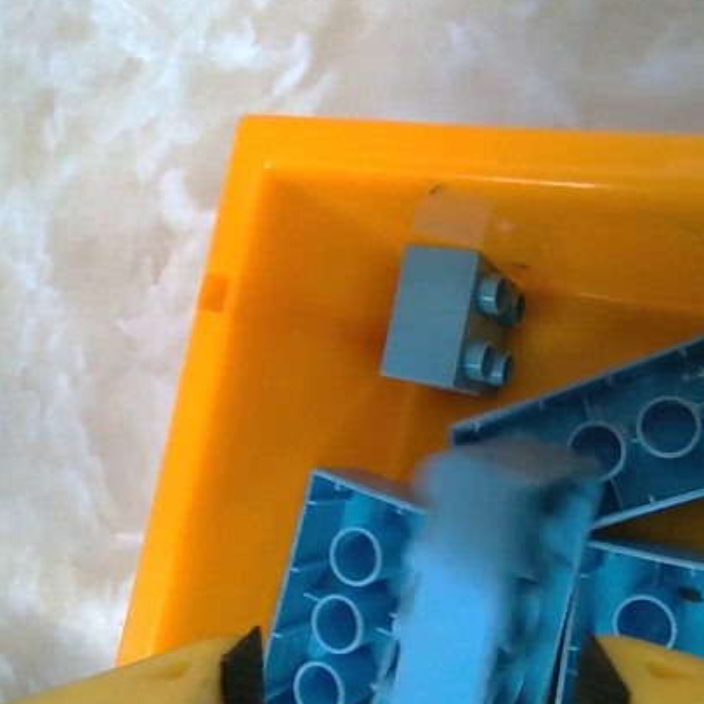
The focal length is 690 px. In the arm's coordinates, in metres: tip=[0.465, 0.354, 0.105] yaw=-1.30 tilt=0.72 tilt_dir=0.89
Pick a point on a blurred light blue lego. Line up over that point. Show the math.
Blurred light blue lego: pixel (475, 649)
Going straight down, the gripper lands at: (508, 622)
Error right in the image ≈ -0.007 m
Error up in the image ≈ -0.005 m
Image right, in the arm's axes = (cos(yaw), sin(yaw)) = (cos(-1.30), sin(-1.30)) = (0.267, -0.964)
Image up, in the arm's axes = (-sin(yaw), cos(yaw)) = (0.964, 0.267)
Move = error right × image right + error up × image up = -0.007 × (0.267, -0.964) + (-0.005) × (0.964, 0.267) = (-0.007, 0.005) m
Goal = tip + move = (0.465, 0.354) + (-0.007, 0.005) = (0.458, 0.359) m
Length of the move = √((-0.007)² + 0.005²) = 0.009 m
Lined up before moving (within 0.02 m)? 0.009 < 0.02, so yes
